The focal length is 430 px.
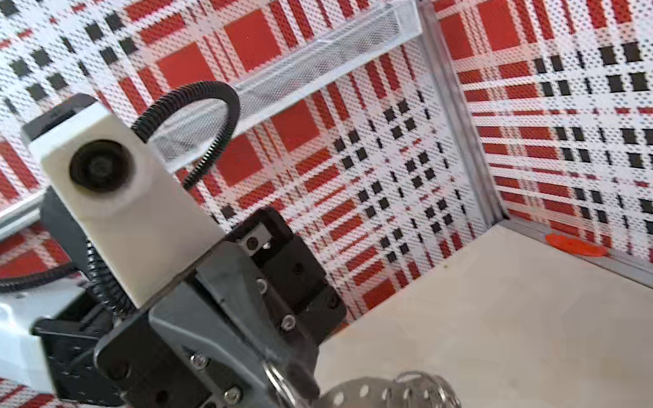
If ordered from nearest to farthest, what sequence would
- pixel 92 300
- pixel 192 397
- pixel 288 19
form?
pixel 192 397 → pixel 92 300 → pixel 288 19

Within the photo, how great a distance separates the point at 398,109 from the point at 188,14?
1.248 ft

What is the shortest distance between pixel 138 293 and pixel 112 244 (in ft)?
0.09

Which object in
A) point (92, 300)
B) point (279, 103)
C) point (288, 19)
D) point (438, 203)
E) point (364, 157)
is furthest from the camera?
point (438, 203)

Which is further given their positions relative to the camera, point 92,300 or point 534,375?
point 534,375

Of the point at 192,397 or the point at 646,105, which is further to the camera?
the point at 646,105

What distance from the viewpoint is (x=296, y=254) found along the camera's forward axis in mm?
221

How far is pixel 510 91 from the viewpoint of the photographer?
0.68 metres

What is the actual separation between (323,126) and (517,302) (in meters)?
0.43

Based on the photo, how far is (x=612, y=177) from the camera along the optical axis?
572mm

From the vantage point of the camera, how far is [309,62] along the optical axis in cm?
66.4

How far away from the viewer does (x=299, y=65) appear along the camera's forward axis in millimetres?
661

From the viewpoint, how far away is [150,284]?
7.72 inches

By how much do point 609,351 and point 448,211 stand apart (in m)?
0.43

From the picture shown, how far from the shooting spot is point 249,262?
0.632ft

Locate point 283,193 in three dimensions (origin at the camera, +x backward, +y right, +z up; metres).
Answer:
(-0.783, -0.072, 0.016)

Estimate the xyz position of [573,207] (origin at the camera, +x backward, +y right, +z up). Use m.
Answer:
(-0.676, 0.410, -0.007)

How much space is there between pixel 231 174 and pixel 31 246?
0.32m

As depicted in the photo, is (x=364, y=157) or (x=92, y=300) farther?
(x=364, y=157)

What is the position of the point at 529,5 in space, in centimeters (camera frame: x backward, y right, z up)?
(-55.7, 27.1, 24.6)

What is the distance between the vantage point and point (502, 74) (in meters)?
0.68

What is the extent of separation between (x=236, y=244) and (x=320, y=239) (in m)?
0.62

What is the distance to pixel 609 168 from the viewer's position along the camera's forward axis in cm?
57.2
